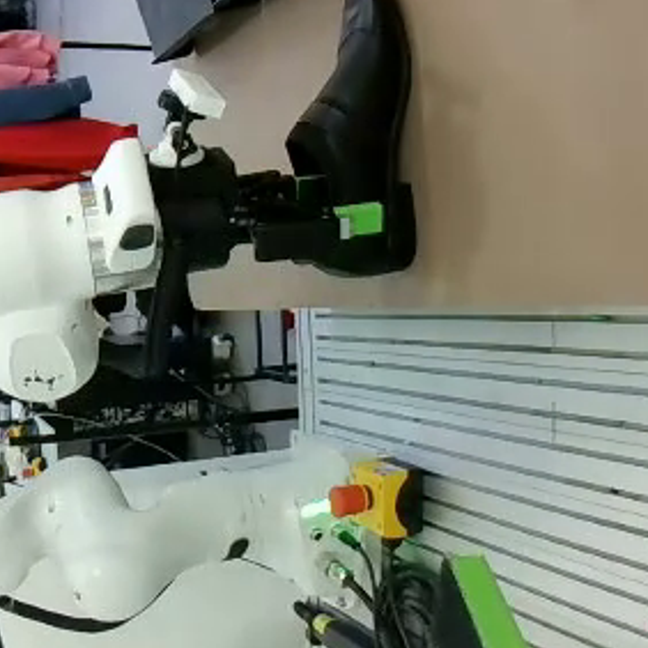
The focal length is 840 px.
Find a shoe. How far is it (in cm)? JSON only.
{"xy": [348, 134], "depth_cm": 66.3}
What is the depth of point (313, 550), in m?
1.034
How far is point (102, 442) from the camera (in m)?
3.496
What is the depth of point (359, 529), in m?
1.020
